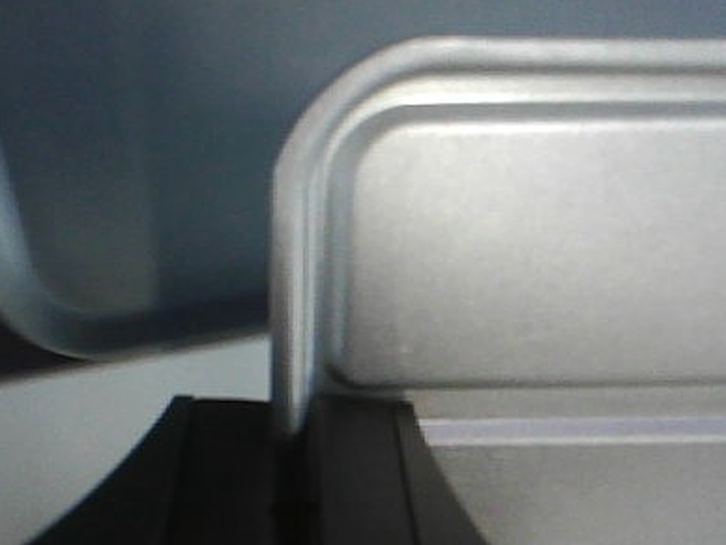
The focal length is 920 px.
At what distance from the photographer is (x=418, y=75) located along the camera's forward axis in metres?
0.113

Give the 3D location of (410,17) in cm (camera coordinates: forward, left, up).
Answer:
(24.3, -1.2, 6.7)

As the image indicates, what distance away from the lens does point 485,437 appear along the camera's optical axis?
13.3 cm

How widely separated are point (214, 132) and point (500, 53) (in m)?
0.131

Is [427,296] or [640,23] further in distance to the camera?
[640,23]

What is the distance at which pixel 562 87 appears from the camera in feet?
0.379

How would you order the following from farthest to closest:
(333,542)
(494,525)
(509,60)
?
1. (494,525)
2. (509,60)
3. (333,542)

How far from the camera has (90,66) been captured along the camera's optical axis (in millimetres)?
223

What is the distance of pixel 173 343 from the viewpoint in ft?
0.799

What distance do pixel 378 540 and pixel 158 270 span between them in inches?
6.40

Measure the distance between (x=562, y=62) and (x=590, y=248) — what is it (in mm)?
25

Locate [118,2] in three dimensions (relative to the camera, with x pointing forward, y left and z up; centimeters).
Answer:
(22.3, 6.0, 6.7)

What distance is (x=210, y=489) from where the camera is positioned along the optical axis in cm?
9.4

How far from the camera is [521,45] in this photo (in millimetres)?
114

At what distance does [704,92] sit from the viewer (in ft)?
0.388

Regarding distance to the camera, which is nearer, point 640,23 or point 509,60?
point 509,60

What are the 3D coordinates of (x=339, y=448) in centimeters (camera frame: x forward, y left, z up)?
(10.1, 0.3, -1.9)

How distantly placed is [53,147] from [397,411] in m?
0.145

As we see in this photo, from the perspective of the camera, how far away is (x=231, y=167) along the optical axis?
9.21 inches

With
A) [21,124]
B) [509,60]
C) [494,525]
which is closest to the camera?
[509,60]

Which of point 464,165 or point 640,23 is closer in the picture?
point 464,165

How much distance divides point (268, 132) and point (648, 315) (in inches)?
5.09

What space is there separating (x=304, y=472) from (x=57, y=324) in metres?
0.149
